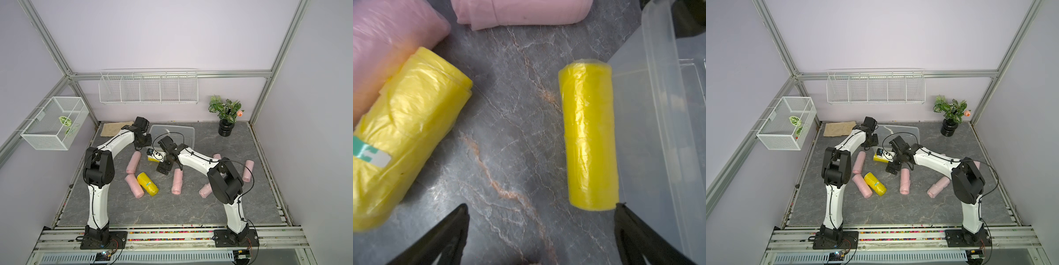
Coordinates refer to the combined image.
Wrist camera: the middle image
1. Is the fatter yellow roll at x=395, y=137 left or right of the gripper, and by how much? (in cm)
Should be 10.7 cm to the left.
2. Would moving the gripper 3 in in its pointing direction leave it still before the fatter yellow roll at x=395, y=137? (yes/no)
no
